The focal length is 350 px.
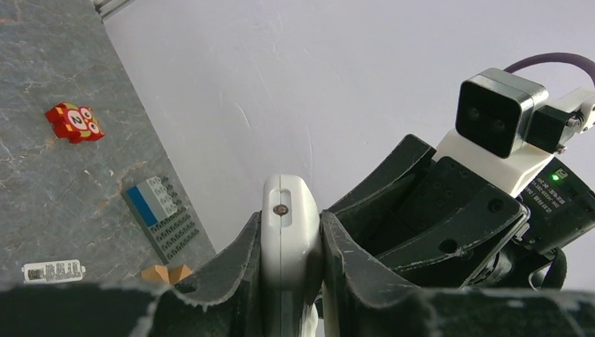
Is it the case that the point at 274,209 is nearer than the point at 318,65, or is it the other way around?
the point at 274,209

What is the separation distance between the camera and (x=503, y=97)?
19.1 cm

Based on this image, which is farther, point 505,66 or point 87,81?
point 505,66

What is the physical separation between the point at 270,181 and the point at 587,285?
0.819 metres

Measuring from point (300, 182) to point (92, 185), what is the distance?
0.446 m

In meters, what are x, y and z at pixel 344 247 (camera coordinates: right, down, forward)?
(0.014, 0.024, 0.102)

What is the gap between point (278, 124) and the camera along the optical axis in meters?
0.732

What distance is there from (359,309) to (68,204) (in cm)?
46.1

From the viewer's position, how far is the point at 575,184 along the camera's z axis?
0.750 ft

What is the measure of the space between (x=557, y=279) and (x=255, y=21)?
67.7 cm

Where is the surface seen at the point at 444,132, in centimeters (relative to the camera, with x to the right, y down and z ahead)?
(29.3, -7.1, 68.3)

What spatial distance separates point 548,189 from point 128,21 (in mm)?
843

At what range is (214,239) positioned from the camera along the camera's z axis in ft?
2.487

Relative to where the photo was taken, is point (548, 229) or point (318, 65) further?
point (318, 65)

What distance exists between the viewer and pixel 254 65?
2.412 feet

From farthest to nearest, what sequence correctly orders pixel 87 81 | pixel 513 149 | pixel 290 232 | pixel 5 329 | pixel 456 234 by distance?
pixel 87 81
pixel 513 149
pixel 456 234
pixel 290 232
pixel 5 329

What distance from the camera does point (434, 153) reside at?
223 millimetres

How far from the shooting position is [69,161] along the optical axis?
45.2 cm

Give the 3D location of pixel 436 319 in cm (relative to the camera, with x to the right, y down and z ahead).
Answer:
(1.5, 1.6, 3.6)

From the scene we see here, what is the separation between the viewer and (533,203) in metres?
0.240

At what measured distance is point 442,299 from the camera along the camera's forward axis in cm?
3.5

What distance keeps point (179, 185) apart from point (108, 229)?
0.249 metres

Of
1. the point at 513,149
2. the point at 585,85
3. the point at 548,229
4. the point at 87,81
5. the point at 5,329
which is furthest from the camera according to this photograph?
the point at 585,85
